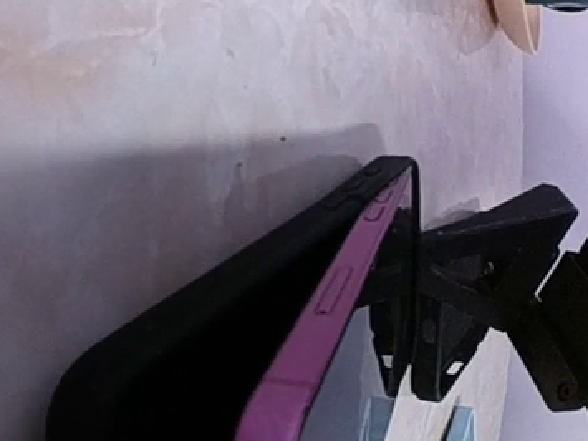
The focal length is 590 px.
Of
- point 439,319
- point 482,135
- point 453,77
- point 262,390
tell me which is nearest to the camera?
point 262,390

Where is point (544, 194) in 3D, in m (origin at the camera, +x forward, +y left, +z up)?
(0.230, -0.104, 0.011)

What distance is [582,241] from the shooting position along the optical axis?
628 millimetres

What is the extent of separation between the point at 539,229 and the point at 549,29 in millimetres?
528

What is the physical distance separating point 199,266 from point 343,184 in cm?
6.1

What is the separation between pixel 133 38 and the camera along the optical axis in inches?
3.73

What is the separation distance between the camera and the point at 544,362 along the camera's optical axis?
22.5 cm

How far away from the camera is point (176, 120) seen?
0.349ft

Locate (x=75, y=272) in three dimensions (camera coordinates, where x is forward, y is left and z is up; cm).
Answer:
(8.7, 3.4, -0.8)

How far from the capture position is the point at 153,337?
90 mm

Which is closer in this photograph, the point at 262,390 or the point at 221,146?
the point at 262,390

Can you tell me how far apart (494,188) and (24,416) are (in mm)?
396

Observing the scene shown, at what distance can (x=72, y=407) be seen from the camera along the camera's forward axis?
77mm

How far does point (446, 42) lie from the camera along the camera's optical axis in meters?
0.28

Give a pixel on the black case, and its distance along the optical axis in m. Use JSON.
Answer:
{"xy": [174, 397], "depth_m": 0.088}

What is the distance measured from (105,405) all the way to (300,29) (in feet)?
0.35

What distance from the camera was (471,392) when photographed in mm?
400

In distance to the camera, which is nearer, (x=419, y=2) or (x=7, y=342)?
(x=7, y=342)
